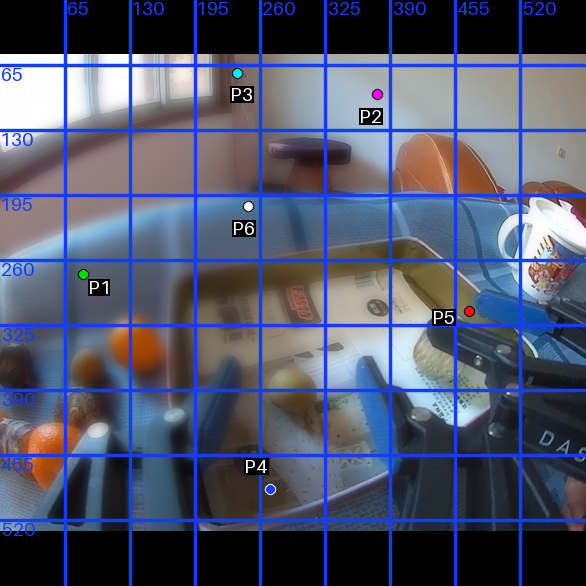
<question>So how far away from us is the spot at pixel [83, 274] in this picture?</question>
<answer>18.4 cm</answer>
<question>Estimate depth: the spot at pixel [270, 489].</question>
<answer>10.9 cm</answer>
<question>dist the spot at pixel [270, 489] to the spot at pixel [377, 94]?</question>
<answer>245.0 cm</answer>
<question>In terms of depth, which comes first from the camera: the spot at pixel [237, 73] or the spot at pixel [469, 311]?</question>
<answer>the spot at pixel [469, 311]</answer>
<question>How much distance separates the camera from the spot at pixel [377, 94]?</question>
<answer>170.7 cm</answer>
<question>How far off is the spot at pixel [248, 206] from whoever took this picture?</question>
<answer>22.4 cm</answer>
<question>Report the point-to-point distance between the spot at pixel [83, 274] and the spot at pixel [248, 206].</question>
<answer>16.0 cm</answer>
